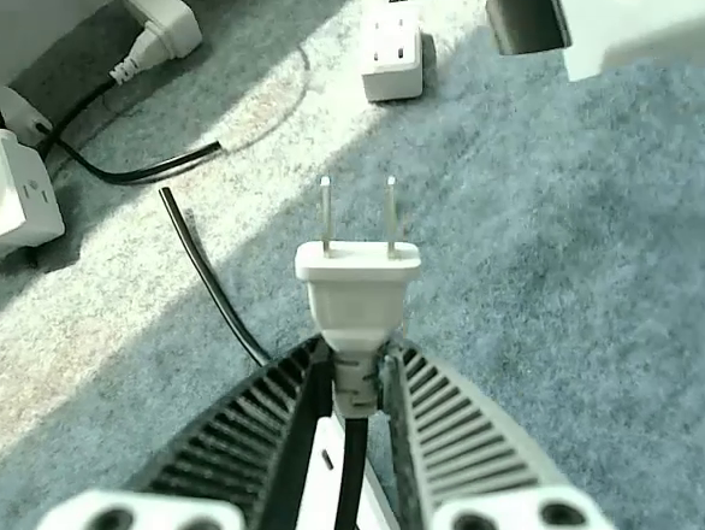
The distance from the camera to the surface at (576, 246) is 209 mm.
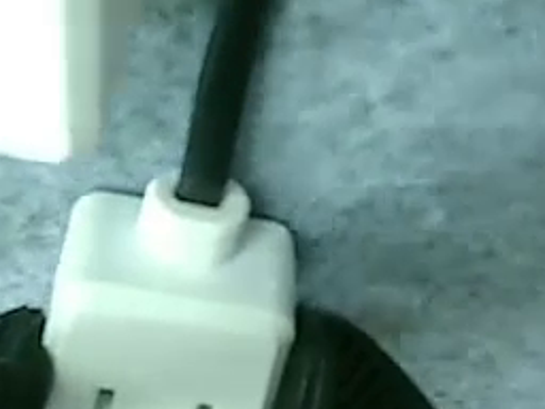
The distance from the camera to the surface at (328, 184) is 114 mm.
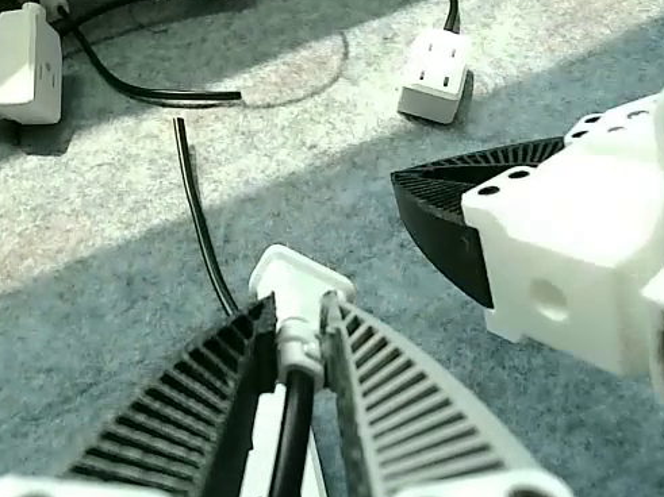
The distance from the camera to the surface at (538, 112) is 313 mm.
